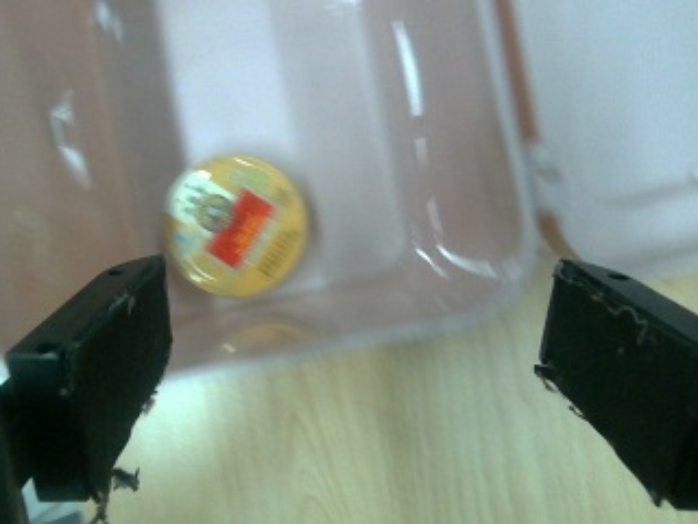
**I want to know how far the spot at (145, 62) is from the camera. Give it in inches. Round it. Answer in a sentence.**
The camera is 9 inches from the spot at (145, 62).

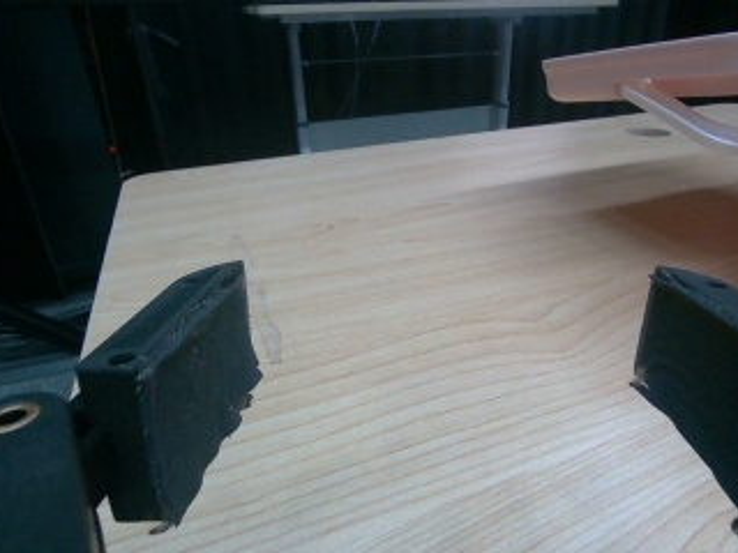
**I want to know how far the spot at (3, 367) is from the camera. Give it in inches. Round it. Answer in a sentence.**
The camera is 43 inches from the spot at (3, 367).

